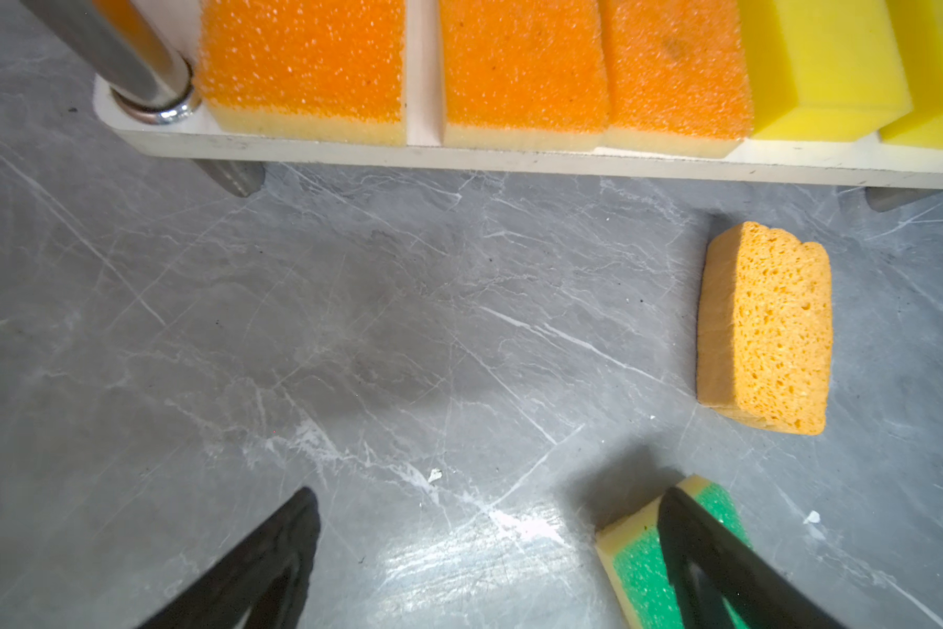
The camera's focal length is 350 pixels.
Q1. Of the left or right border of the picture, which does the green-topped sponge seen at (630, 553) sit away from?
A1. left

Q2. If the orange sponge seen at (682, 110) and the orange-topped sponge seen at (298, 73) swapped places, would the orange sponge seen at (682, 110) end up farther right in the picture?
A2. no

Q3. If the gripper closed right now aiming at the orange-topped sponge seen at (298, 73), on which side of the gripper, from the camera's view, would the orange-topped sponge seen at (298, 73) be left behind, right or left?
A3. left

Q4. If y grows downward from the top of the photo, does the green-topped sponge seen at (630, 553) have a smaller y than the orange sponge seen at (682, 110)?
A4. no

